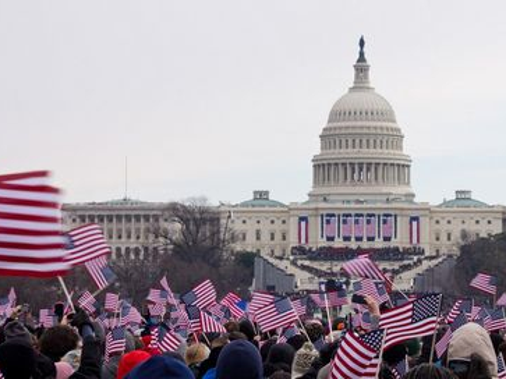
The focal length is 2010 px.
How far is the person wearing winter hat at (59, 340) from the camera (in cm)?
1451.6
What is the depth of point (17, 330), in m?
15.836
